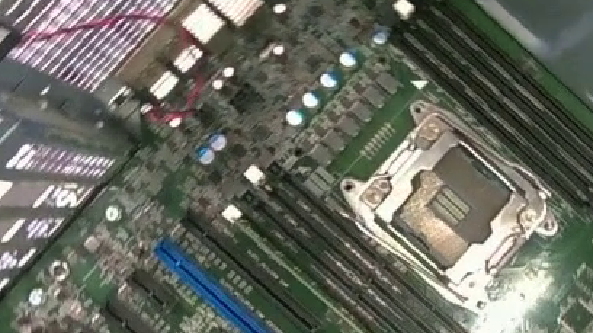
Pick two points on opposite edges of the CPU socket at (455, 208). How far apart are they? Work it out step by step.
Actual size ≈ 8.6 cm
Opposite edges: (393, 151), (511, 259)
Size in the image = √((511 − 393)² + (259 − 151)²) = 160 px
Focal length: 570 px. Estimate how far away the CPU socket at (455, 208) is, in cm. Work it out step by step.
Depth = focal length × actual size / size in the image = 570 × 8.6 / 160 = 30.6 cm
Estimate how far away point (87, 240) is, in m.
0.30
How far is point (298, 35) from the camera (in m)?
0.31
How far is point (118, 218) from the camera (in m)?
0.30
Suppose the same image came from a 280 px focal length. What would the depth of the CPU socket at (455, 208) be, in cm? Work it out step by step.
Depth = focal length × actual size / size in the image = 280 × 8.6 / 160 = 15.1 cm
